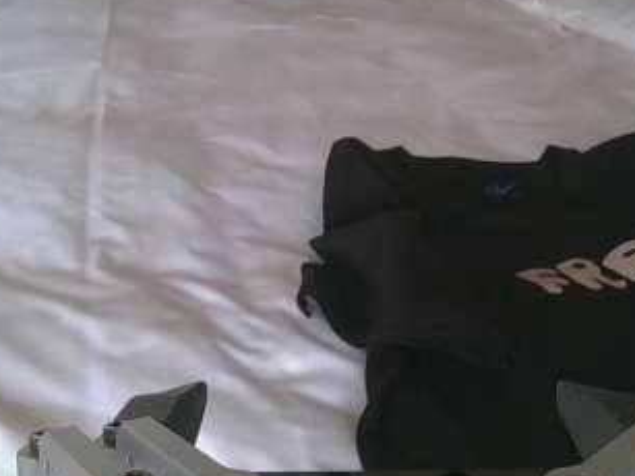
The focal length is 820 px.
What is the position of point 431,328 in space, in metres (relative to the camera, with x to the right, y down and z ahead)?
(0.065, 0.051, 0.467)

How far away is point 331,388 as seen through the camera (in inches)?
17.71

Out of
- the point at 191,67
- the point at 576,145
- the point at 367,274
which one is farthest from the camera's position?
the point at 191,67

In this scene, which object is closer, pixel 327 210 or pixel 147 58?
pixel 327 210

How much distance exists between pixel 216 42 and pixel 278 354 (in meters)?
0.692

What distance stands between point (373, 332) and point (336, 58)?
654 millimetres

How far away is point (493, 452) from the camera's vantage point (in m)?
0.409

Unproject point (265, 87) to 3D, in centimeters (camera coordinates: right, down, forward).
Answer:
(-5.8, -16.9, 91.5)

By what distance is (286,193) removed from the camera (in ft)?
2.200

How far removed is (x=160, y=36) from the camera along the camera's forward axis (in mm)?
1068

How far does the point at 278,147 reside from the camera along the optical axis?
752mm

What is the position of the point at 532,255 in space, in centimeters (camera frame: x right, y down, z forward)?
(16.3, 1.3, 61.6)

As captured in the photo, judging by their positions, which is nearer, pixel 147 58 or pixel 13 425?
pixel 13 425

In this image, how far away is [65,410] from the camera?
40.0 cm

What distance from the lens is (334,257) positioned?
557mm

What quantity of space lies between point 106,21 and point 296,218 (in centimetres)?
60.3

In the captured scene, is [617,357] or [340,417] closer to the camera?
[340,417]

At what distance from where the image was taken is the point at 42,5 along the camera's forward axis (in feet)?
3.814

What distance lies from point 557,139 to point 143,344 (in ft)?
1.858

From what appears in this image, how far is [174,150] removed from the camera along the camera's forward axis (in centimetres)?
71.0

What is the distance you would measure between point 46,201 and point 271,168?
199 millimetres

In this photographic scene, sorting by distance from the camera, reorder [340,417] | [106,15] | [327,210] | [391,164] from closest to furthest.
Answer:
[340,417] < [327,210] < [391,164] < [106,15]

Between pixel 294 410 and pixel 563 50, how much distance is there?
0.996 m
